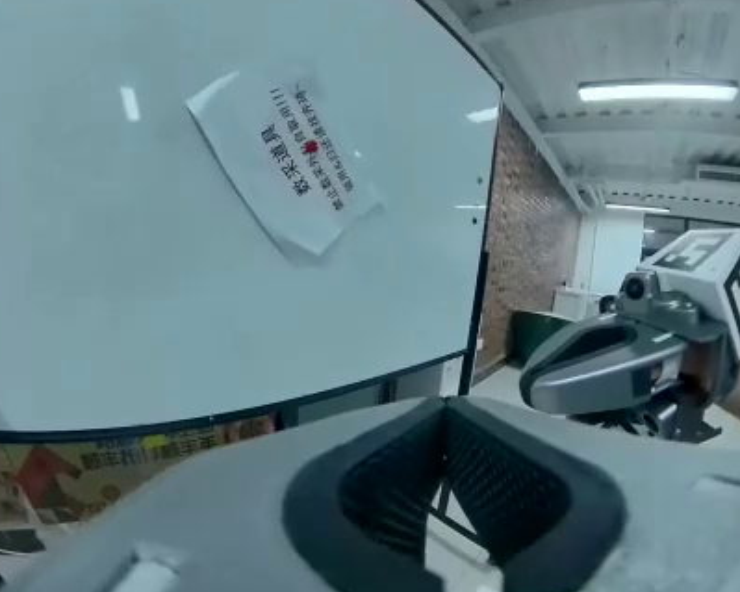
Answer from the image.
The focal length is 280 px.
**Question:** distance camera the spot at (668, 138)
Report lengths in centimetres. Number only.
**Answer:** 145.8

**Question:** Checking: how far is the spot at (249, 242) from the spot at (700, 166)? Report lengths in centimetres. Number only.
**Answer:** 399.0

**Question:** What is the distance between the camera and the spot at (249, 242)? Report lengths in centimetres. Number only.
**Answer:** 36.1

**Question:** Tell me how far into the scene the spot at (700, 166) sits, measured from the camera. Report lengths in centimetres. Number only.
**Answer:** 146.6

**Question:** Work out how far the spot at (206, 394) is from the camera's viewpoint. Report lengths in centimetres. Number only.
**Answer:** 35.3

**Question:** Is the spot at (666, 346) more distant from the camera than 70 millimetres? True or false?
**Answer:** true

